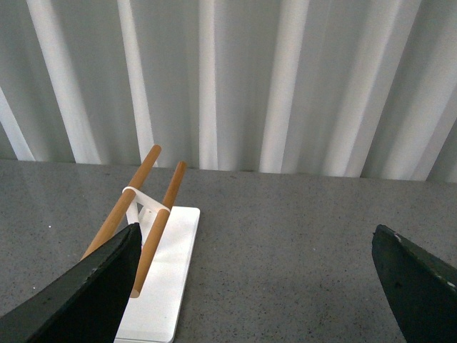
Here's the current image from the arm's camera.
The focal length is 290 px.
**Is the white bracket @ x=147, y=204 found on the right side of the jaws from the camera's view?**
no

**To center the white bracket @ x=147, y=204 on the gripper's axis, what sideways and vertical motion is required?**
left: 0.112 m, then down: 0.145 m

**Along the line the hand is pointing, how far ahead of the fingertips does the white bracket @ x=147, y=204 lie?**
around 0.222 m

